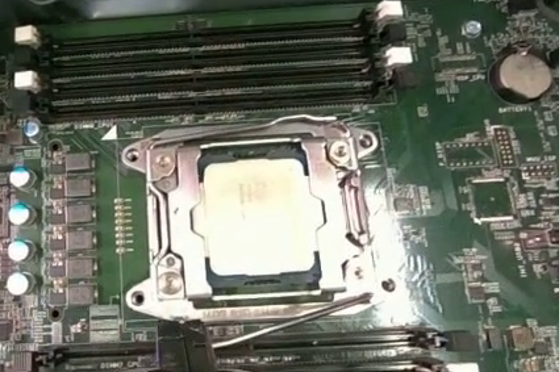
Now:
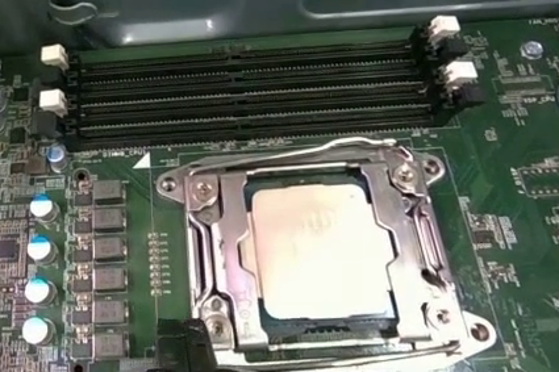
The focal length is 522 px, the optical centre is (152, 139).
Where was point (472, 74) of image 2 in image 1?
[408, 59]
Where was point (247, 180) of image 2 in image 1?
[201, 154]
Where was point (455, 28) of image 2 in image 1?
[398, 12]
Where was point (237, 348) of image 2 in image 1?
[186, 298]
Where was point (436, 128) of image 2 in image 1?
[374, 104]
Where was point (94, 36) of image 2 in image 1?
[64, 10]
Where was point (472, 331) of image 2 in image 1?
[383, 284]
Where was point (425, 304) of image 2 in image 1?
[345, 262]
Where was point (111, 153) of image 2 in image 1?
[81, 125]
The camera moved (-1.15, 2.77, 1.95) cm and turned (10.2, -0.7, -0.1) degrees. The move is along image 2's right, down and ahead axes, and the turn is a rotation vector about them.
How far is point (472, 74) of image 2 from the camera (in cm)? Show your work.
Same point in image 1: (408, 59)
Lens distortion: small
Without the rotation = (408, 59) rotated by (-10.2, 0.7, 0.1) degrees = (413, 153)
Disparity in y = 153 - 74 = 79 px
Pixels from centre = 153 - 139 = 14 px
Depth = (focal length * move down - pixels from centre * move ahead) / disparity = (522 * 2.77 - 14 * 1.95) / 79 = (1445.94 - 27.3) / 79 = 1418.64 / 79 = 18.0 cm
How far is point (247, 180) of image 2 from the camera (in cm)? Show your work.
Same point in image 1: (201, 154)
Lens distortion: small
Without the rotation = (201, 154) rotated by (-10.2, 0.7, 0.1) degrees = (208, 249)
Disparity in y = 249 - 180 = 69 px
Pixels from centre = 249 - 139 = 110 px
Depth = (focal length * move down - pixels from centre * move ahead) / disparity = (522 * 2.77 - 110 * 1.95) / 69 = (1445.94 - 214.5) / 69 = 1231.44 / 69 = 17.8 cm
